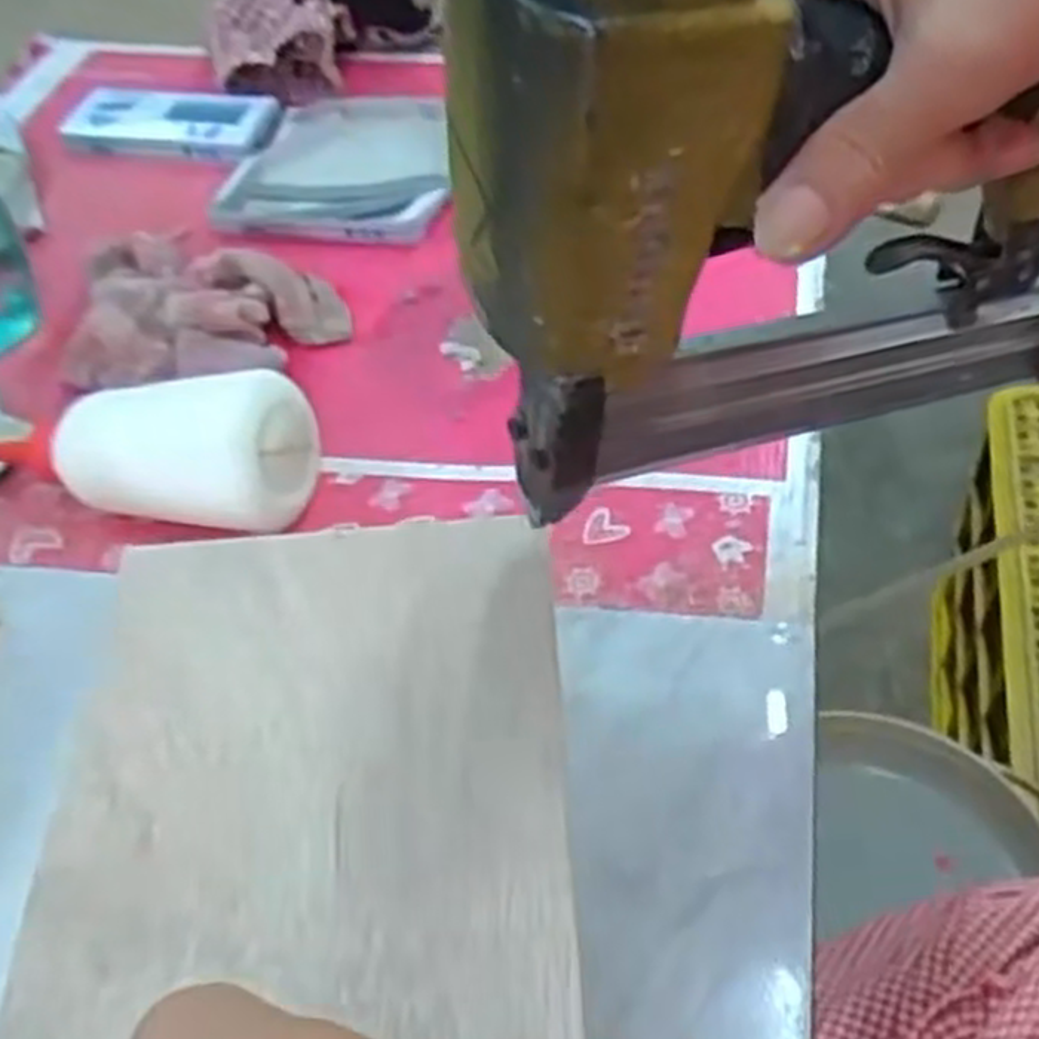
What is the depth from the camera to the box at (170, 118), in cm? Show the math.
Opposite edges: (65, 118), (275, 131)
True span across the line of sight ≈ 13.1 cm
Span in the image = √((275 − 65)² + (131 − 118)²) = 210 px
Focal length ≈ 1170 px
Depth = focal length × true span ÷ span in the image = 1170 × 13.1 ÷ 210 = 73.0 cm
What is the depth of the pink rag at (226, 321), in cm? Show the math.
Opposite edges: (63, 357), (353, 321)
True span across the line of sight ≈ 14.7 cm
Span in the image = √((353 − 63)² + (357 − 321)²) = 292 px
Depth = focal length × true span ÷ span in the image = 1170 × 14.7 ÷ 292 = 58.9 cm
